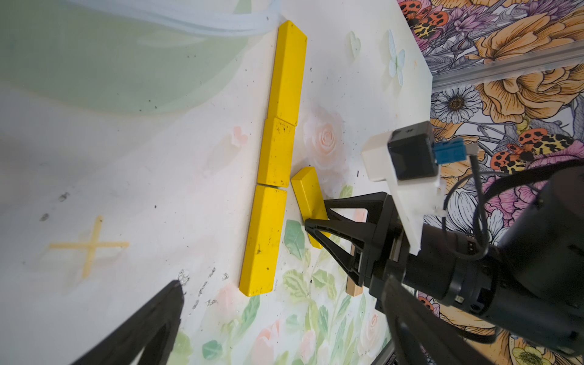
The stem, length end to end? Tell me briefly.
Roughly 5.8 centimetres at its longest.
Tell me the distance from the viewpoint to the stem. Tell me briefly.
Roughly 18.9 centimetres from the viewpoint.
How wide is the stem, for grasping purposes? Tell me briefly.
Approximately 3.2 centimetres.
